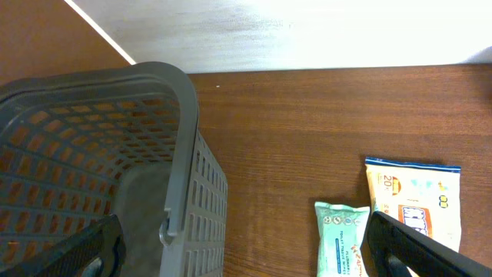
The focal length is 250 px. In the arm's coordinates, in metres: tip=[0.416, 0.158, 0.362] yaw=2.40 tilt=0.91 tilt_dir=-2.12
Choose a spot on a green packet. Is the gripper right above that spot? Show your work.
Green packet: pixel (342, 219)
Spot straight below the gripper: (296, 248)
Gap right in the image ≈ 0.076 m
Gap up in the image ≈ 0.043 m
Image right, in the arm's axes = (cos(yaw), sin(yaw)) = (cos(2.40), sin(2.40)) = (-0.737, 0.675)
Image up, in the arm's axes = (-sin(yaw), cos(yaw)) = (-0.675, -0.737)
Move = gap right × image right + gap up × image up = 0.076 × (-0.737, 0.675) + 0.043 × (-0.675, -0.737) = (-0.085, 0.020) m
Target = tip + move = (0.416, 0.158) + (-0.085, 0.020) = (0.331, 0.178) m
Length of the move = √((-0.085)² + 0.020²) = 0.087 m
Lined up (within 0.02 m)? 0.087 ≥ 0.02, so no
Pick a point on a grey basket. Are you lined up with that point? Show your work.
Grey basket: pixel (106, 154)
Spot straight below the gripper: (296, 248)
Gap right in the image ≈ -0.327 m
Gap up in the image ≈ 0.153 m
Image right, in the arm's axes = (cos(yaw), sin(yaw)) = (cos(2.40), sin(2.40)) = (-0.737, 0.675)
Image up, in the arm's axes = (-sin(yaw), cos(yaw)) = (-0.675, -0.737)
Move = gap right × image right + gap up × image up = -0.327 × (-0.737, 0.675) + 0.153 × (-0.675, -0.737) = (0.138, -0.333) m
Target = tip + move = (0.416, 0.158) + (0.138, -0.333) = (0.554, -0.175) m
Length of the move = √(0.138² + (-0.333)²) = 0.360 m
Lined up (within 0.02 m)? 0.360 ≥ 0.02, so no
